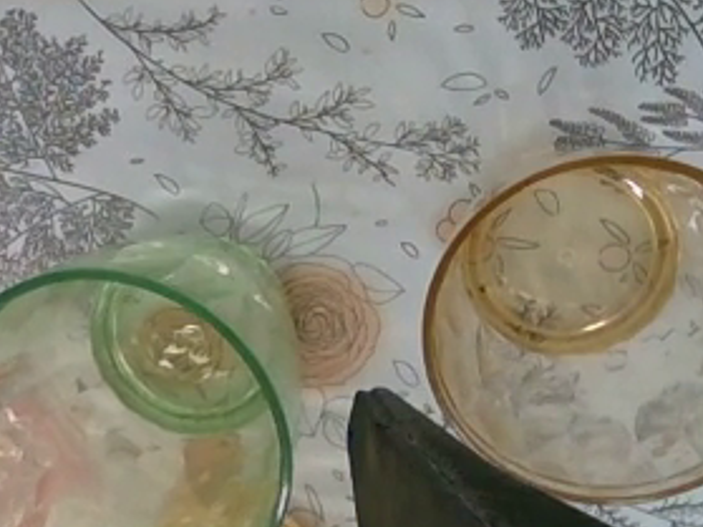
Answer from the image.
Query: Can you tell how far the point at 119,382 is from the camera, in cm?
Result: 30.0 centimeters from the camera.
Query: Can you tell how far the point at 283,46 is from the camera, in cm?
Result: 27.6 centimeters from the camera.
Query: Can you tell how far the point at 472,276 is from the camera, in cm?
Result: 28.4 centimeters from the camera.
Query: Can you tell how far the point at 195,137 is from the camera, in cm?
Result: 28.4 centimeters from the camera.
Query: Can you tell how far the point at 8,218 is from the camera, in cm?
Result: 29.4 centimeters from the camera.
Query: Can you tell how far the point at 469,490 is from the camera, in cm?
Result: 10.3 centimeters from the camera.
